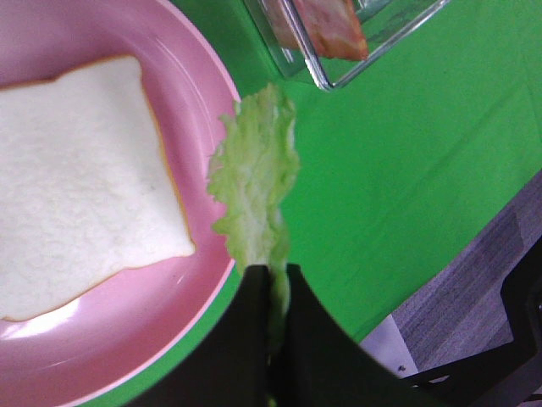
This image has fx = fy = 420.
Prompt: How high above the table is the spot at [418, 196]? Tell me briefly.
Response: Its height is 0.000 m.

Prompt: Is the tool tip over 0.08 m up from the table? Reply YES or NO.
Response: YES

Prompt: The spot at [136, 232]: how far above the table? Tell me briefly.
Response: Its height is 0.028 m.

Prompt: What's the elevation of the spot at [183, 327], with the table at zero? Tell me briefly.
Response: It's 0.031 m up.

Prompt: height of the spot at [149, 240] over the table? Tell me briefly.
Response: Its height is 0.027 m.

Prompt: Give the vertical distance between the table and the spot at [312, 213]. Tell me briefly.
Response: It's 0.000 m up.

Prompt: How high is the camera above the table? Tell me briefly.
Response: It's 0.232 m up.

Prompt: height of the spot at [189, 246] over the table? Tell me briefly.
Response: Its height is 0.024 m.

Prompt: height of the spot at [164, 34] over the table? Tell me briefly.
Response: Its height is 0.023 m.

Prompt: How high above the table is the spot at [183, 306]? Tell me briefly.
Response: Its height is 0.023 m.

